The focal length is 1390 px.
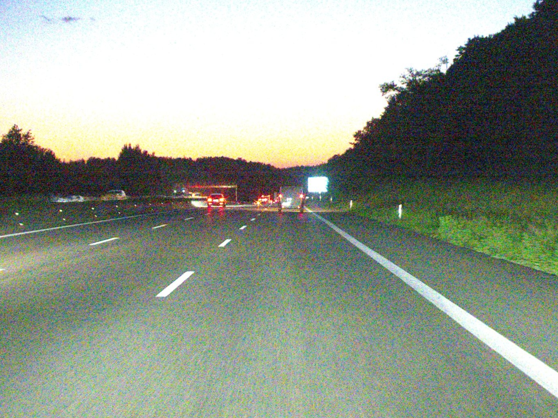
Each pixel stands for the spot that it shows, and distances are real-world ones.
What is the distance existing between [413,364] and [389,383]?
1238mm

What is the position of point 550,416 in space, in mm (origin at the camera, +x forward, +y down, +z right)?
(9542, 1417, 1859)

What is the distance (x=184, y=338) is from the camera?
14237 mm

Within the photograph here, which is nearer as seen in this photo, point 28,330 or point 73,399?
point 73,399

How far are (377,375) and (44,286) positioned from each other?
34.9 ft

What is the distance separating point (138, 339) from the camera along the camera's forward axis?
46.2 ft

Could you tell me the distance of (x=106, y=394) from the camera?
407 inches

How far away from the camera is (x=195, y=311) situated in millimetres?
17335

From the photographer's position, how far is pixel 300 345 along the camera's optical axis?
1373cm

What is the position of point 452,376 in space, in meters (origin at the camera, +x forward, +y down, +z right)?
(11.64, 1.39, 1.45)

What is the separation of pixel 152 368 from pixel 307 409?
2.47 m

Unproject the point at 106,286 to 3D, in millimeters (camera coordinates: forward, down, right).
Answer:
(21452, 1187, -2649)

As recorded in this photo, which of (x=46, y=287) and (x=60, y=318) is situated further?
(x=46, y=287)

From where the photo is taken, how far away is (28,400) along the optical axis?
396 inches

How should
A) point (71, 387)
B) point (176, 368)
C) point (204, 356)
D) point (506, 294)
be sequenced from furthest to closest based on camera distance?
point (506, 294) > point (204, 356) > point (176, 368) > point (71, 387)

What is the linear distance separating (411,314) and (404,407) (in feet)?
25.1

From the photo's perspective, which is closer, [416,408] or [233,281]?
[416,408]

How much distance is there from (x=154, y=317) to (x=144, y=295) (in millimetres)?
3131

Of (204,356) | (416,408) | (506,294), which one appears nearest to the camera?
(416,408)

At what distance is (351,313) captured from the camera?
56.5ft

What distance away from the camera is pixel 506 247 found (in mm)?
35632

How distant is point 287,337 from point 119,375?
335 centimetres

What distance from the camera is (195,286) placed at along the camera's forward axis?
72.1 feet
